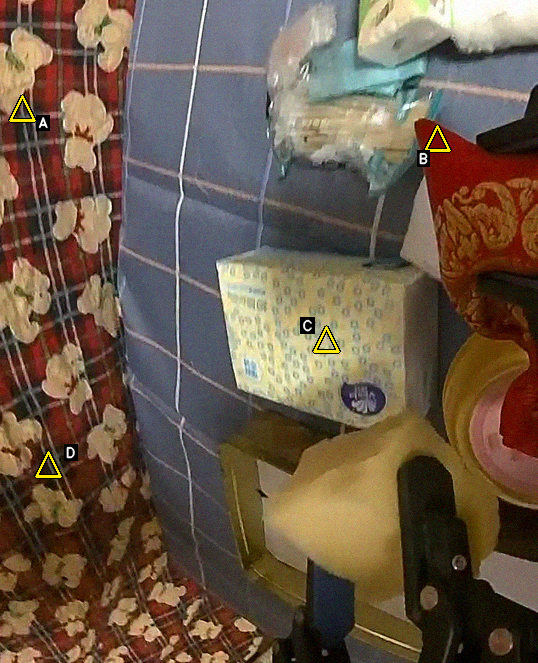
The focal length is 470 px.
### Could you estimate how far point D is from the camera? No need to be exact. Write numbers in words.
forty-seven centimetres

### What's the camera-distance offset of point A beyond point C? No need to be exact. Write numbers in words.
eight centimetres

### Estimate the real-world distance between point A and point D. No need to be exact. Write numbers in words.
thirty-six centimetres

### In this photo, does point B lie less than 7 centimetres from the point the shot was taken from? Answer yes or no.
no

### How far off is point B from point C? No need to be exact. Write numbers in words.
sixteen centimetres

